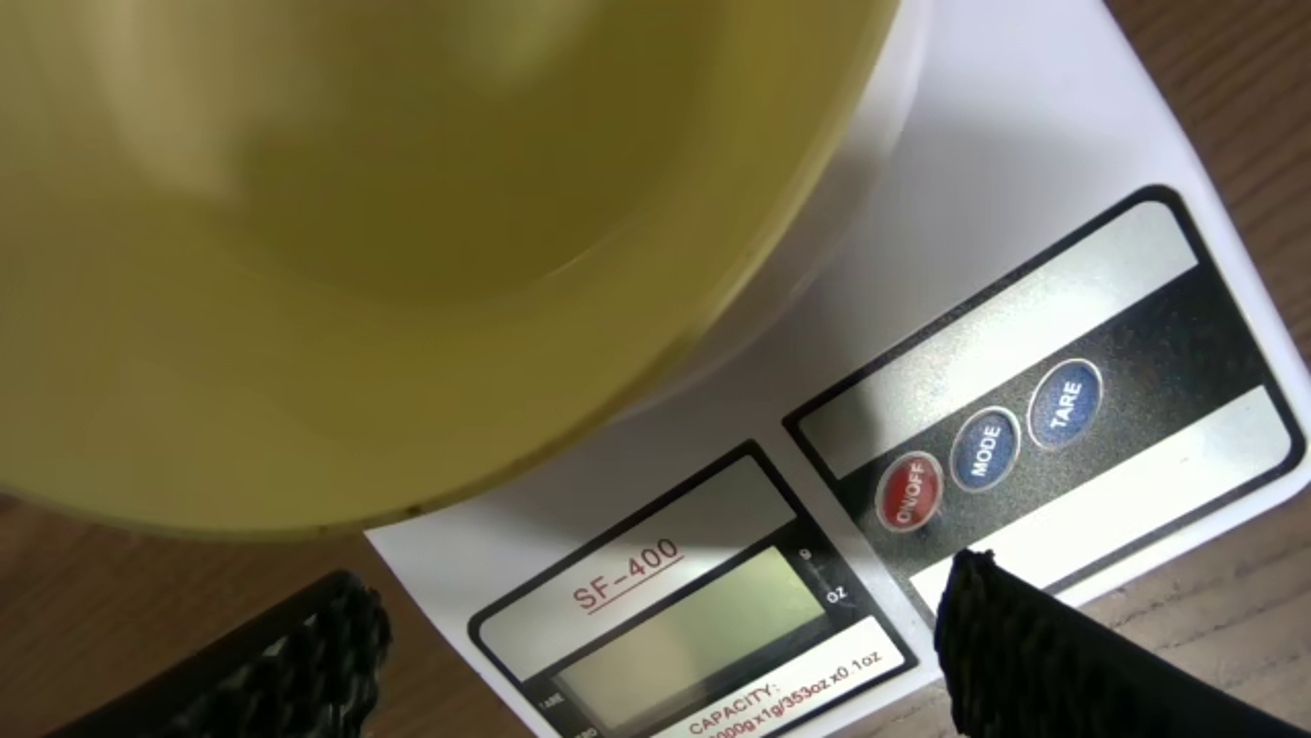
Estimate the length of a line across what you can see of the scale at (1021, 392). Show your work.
Actual size ≈ 15.0 cm
Edges: (428, 616), (1216, 195)
Size in pixels = √((1216 − 428)² + (616 − 195)²) = 893 px
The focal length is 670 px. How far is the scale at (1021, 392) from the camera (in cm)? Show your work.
Distance from the camera = focal length × actual size ÷ size in pixels = 670 × 15.0 ÷ 893 = 11.3 cm
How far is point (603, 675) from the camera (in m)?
0.128
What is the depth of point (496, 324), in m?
0.088
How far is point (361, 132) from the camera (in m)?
0.100
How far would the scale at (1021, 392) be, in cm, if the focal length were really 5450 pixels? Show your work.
Distance from the camera = focal length × actual size ÷ size in pixels = 5450 × 15.0 ÷ 893 = 91.5 cm
